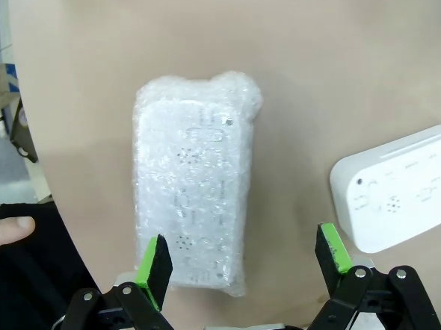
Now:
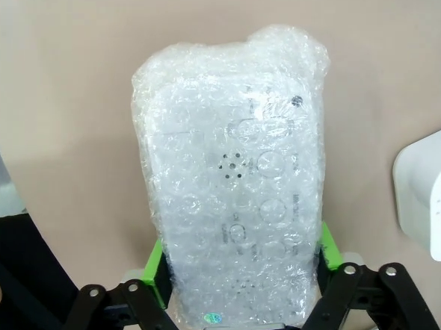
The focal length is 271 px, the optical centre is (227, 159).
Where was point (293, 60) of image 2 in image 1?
[234, 94]
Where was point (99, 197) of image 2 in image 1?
[107, 183]
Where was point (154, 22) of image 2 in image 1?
[155, 60]
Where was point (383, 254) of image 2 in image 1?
hidden
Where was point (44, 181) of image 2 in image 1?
[66, 169]
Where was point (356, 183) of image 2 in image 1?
[298, 185]
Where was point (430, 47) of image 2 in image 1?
[369, 78]
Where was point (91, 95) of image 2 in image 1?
[108, 108]
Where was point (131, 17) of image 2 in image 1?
[140, 55]
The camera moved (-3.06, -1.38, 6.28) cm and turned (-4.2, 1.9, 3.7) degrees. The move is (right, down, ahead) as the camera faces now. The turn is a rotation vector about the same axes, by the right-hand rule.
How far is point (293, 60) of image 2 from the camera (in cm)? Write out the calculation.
In image 1: (234, 94)
Lens distortion: too large to triangulate
Estimated depth ≈ 10.2 cm
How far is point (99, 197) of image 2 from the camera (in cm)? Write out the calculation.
In image 1: (107, 183)
Lens distortion: too large to triangulate
Estimated depth ≈ 17.5 cm
